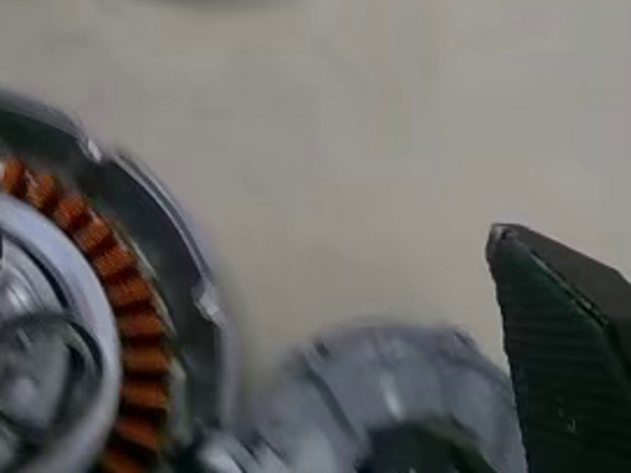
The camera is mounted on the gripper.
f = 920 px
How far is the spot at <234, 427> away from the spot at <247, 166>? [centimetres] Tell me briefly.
Measured point to point, the spot at <234, 427> and the spot at <247, 166> are 5.1 cm apart.
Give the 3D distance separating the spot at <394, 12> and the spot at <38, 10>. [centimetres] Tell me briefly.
Measured point to point, the spot at <394, 12> and the spot at <38, 10> are 7.6 cm apart.
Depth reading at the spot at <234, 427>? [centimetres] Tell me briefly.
Relative to the camera, the spot at <234, 427> sits at a depth of 12.8 cm.
